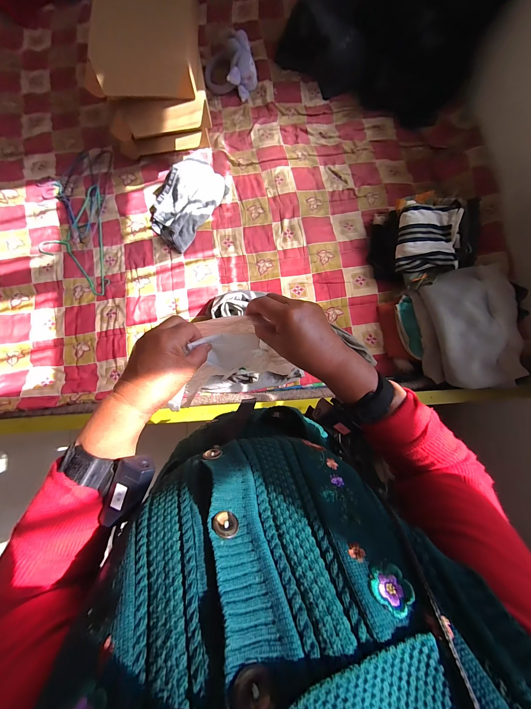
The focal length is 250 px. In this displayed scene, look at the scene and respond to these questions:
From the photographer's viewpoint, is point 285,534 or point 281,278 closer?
point 285,534

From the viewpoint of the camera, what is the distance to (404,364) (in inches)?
29.87

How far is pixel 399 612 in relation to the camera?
16.3 centimetres

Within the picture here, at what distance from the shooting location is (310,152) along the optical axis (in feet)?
2.873

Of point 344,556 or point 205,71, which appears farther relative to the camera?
point 205,71

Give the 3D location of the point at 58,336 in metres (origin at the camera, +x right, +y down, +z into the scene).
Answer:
(-0.653, -0.057, 0.794)

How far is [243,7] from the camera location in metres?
0.954

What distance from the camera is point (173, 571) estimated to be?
18.6 centimetres

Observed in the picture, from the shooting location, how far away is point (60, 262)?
83.4 centimetres

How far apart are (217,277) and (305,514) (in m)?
0.743

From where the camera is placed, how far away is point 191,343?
33.5cm

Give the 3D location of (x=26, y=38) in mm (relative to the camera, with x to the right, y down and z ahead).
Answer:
(-899, -1186, 946)

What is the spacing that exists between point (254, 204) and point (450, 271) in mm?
638

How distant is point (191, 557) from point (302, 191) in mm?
987

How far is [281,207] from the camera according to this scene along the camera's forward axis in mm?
852

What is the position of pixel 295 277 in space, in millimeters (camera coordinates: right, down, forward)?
(99, -249, 819)

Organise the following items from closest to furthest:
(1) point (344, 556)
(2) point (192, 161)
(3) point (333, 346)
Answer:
(1) point (344, 556) < (3) point (333, 346) < (2) point (192, 161)

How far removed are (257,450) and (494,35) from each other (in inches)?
53.09

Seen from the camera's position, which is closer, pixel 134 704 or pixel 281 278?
pixel 134 704

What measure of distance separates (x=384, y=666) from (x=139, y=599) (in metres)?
0.160

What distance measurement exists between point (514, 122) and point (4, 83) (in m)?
1.726

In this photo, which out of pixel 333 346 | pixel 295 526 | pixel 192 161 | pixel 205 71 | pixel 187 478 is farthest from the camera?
pixel 205 71

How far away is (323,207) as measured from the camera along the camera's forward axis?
2.797 feet
